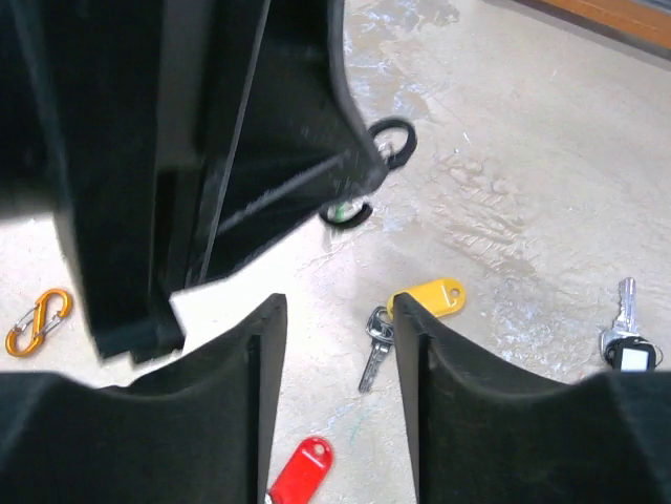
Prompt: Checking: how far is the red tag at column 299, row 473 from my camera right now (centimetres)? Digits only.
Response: 23.6

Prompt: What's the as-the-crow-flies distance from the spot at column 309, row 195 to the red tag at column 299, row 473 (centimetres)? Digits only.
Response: 18.0

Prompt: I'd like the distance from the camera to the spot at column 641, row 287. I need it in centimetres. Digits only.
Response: 24.5

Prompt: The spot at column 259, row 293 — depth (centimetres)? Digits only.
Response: 26.7

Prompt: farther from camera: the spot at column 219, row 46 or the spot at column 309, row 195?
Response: spot at column 309, row 195

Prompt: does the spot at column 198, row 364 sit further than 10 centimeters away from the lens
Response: no

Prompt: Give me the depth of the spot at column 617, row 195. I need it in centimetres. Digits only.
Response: 26.0

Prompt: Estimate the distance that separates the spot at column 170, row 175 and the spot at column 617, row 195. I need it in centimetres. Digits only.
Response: 28.1

